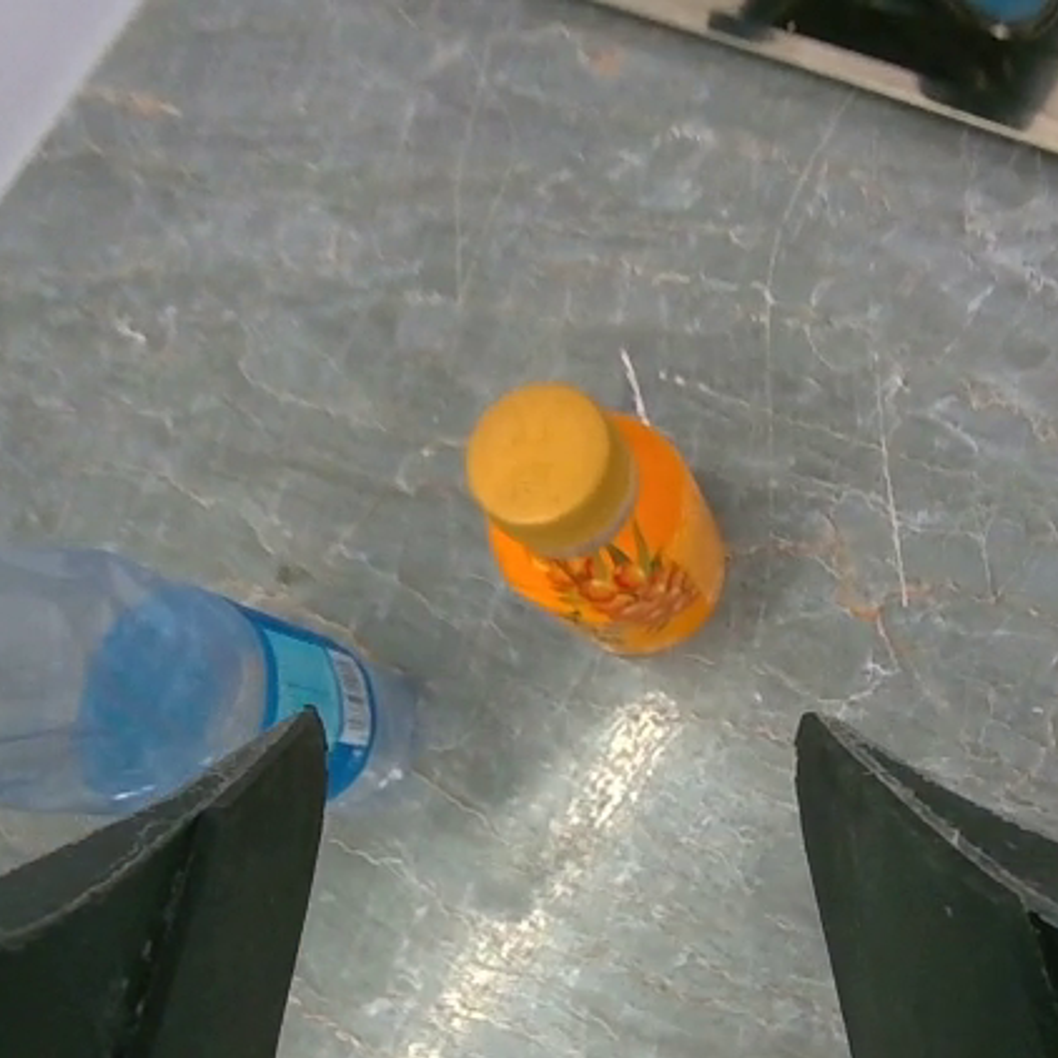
the orange juice bottle located at [605, 537] how wide
[a] 0.265 meters
[b] 0.059 meters
[c] 0.125 meters
[b]
Would the orange cap located at [547, 462] go between two walls 0.078 meters apart?
[a] Yes
[b] No
[a]
